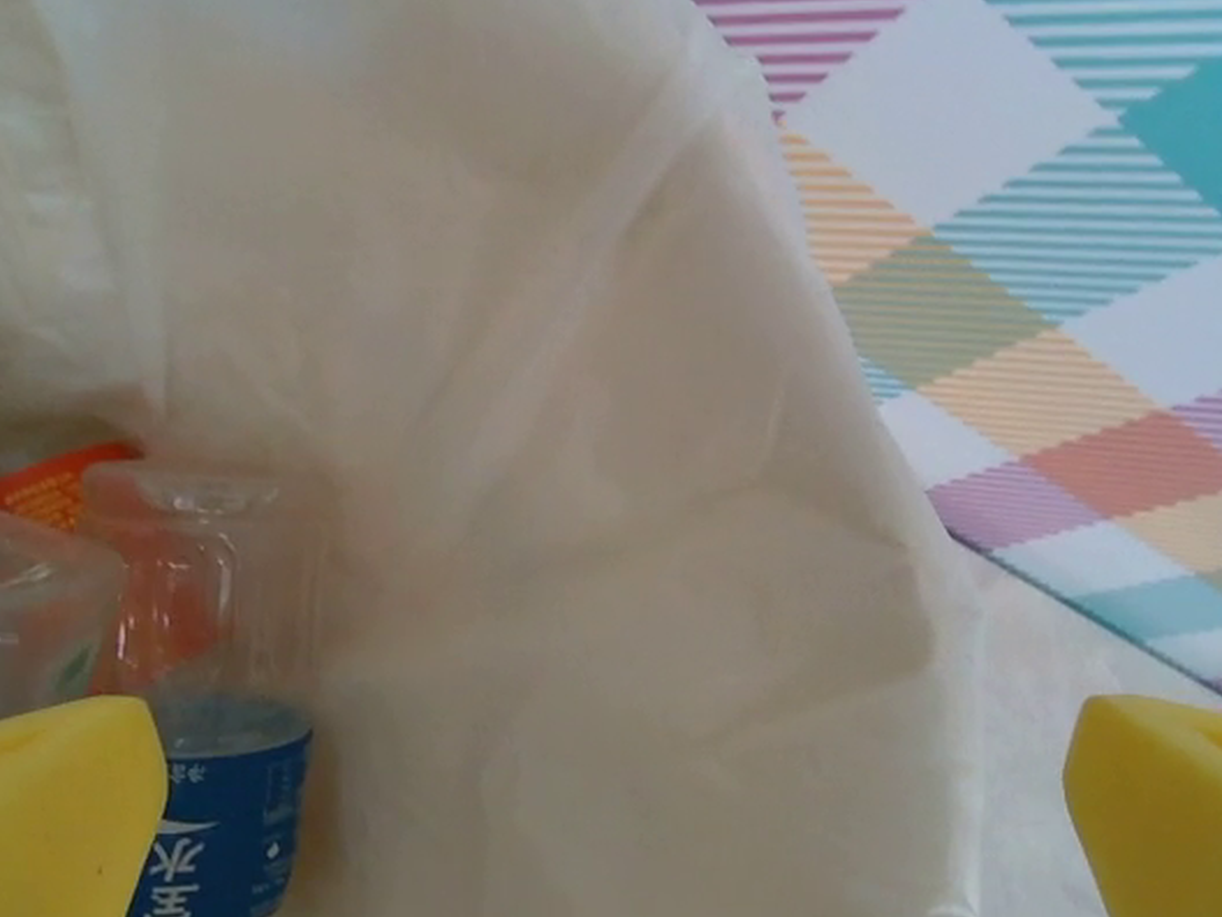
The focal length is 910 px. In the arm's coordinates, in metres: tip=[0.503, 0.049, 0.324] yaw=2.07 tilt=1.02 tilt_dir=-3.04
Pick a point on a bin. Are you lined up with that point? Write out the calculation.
Bin: pixel (575, 376)
Spot straight below the gripper: (227, 799)
Gap right in the picture ≈ 0.024 m
Gap up in the picture ≈ 0.070 m
Picture right, in the arm's axes = (cos(yaw), sin(yaw)) = (cos(2.07), sin(2.07)) = (-0.479, 0.878)
Picture up, in the arm's axes = (-sin(yaw), cos(yaw)) = (-0.878, -0.479)
Move = gap right × picture right + gap up × picture up = 0.024 × (-0.479, 0.878) + 0.070 × (-0.878, -0.479) = (-0.073, -0.012) m
New position = tip + move = (0.503, 0.049) + (-0.073, -0.012) = (0.430, 0.037) m
Distance to move = √((-0.073)² + (-0.012)²) = 0.074 m
Lined up (within 0.02 m)? 0.074 ≥ 0.02, so no
